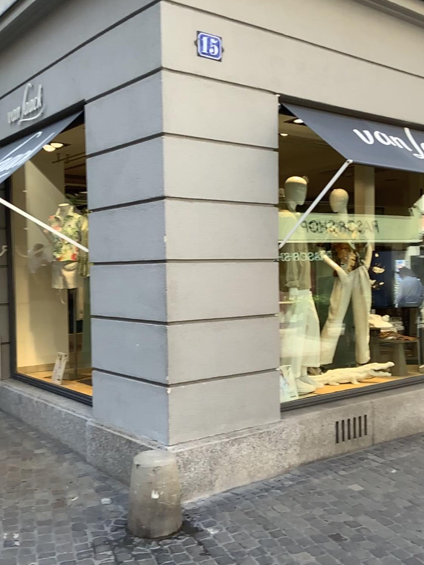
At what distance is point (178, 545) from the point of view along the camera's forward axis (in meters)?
3.35

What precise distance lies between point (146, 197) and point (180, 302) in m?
0.72

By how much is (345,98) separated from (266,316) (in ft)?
6.00

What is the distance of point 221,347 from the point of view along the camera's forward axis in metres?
4.16

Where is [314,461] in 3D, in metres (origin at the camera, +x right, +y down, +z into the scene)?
(0.79, 1.39, 4.67)

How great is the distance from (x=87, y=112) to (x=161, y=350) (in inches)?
77.5

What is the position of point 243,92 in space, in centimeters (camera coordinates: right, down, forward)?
(22, -134, 426)

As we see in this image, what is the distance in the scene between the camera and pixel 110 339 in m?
4.46

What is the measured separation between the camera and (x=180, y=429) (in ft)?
13.1

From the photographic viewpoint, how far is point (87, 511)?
12.4ft

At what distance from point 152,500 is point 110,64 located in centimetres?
296

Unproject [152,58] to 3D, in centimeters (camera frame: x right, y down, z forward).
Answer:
(-38, -143, 389)

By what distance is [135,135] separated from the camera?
4063 mm

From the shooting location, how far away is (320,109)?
460 cm

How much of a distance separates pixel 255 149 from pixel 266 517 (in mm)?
2475

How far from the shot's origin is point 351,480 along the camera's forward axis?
428cm

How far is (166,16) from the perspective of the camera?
3889 millimetres

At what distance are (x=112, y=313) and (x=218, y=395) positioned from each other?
3.17 feet
